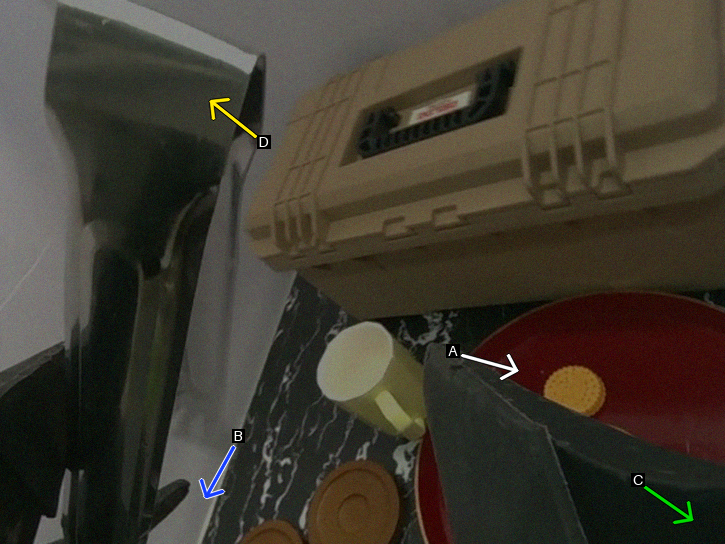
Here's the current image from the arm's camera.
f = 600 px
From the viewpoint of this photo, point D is 8.7 centimeters away.
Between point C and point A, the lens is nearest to point C.
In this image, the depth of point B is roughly 74.7 centimeters.
